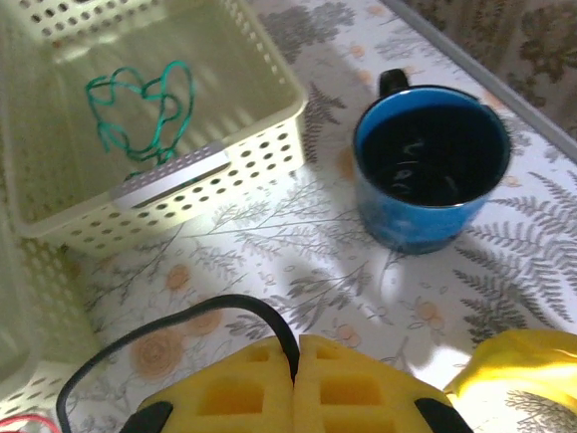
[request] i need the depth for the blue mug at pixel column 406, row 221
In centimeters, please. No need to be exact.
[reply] around 23 centimeters
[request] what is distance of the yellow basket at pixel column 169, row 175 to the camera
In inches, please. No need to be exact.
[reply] around 10 inches
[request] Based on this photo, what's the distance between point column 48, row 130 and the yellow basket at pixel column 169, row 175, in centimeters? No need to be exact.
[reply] around 18 centimeters
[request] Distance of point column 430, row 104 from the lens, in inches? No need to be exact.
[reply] around 10 inches
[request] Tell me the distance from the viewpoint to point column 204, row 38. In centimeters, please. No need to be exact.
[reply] around 42 centimeters
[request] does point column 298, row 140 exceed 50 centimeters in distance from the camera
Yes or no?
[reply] no
